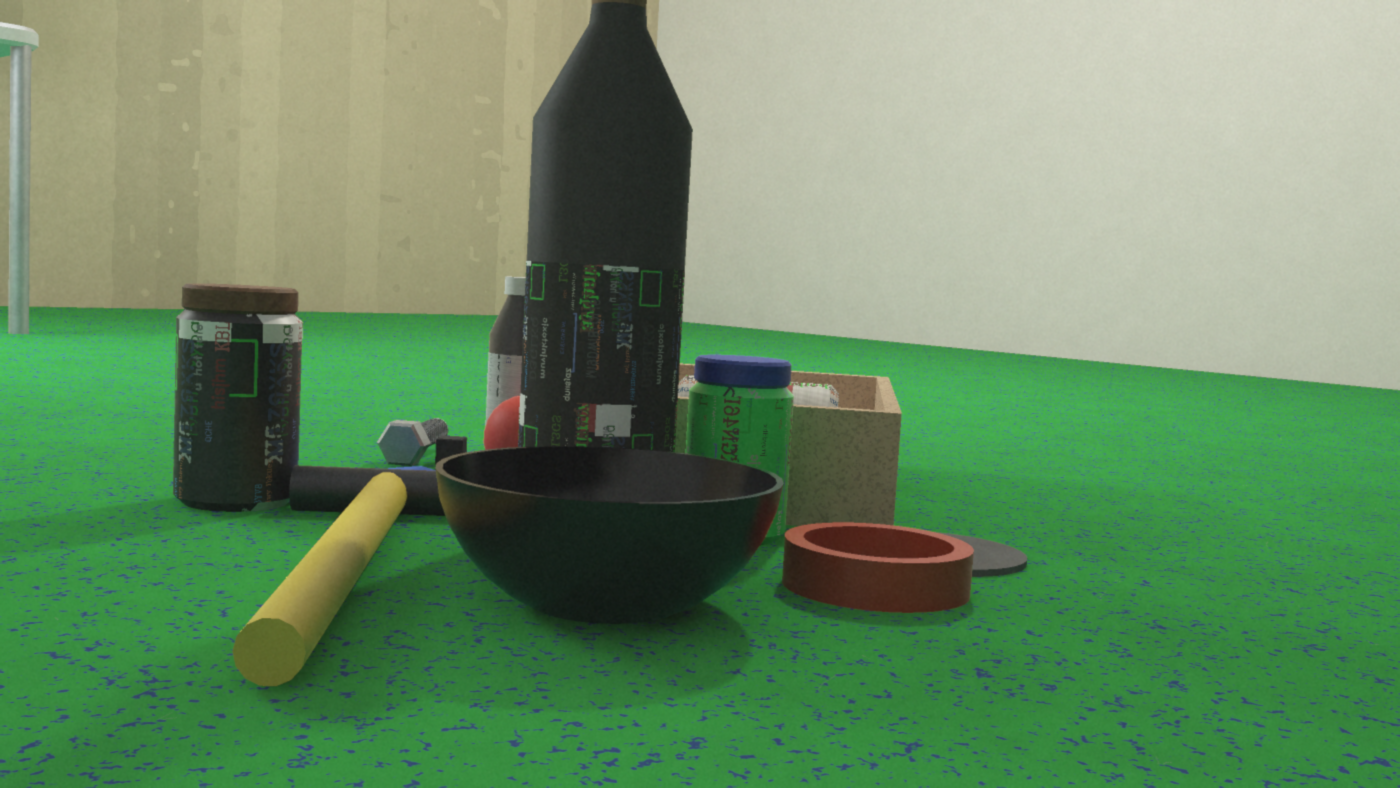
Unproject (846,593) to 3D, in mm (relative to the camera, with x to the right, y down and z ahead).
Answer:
(70, 95, 615)

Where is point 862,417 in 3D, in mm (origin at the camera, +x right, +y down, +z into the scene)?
(100, 15, 801)

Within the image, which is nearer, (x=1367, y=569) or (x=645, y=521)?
(x=645, y=521)

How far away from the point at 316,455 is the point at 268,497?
22.3cm

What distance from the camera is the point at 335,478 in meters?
0.761

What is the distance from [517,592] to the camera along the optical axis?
55.4 cm

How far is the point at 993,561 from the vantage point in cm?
72.0

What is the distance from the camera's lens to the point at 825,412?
0.803 meters

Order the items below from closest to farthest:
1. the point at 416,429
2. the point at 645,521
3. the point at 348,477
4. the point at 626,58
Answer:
the point at 645,521 < the point at 626,58 < the point at 348,477 < the point at 416,429

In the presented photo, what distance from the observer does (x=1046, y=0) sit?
10.094 feet

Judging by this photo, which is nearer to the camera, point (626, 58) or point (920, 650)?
point (920, 650)

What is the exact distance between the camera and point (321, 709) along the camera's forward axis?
439mm

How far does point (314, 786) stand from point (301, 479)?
40.6cm

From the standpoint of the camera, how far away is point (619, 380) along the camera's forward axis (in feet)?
2.244

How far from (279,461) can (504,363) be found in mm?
232

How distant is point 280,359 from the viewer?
0.756 metres

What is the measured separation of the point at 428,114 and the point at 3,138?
105.0 cm

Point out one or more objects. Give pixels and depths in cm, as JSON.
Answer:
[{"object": "hammer", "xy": [329, 562], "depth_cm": 54.4}, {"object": "bolt", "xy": [410, 440], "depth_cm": 95.1}]
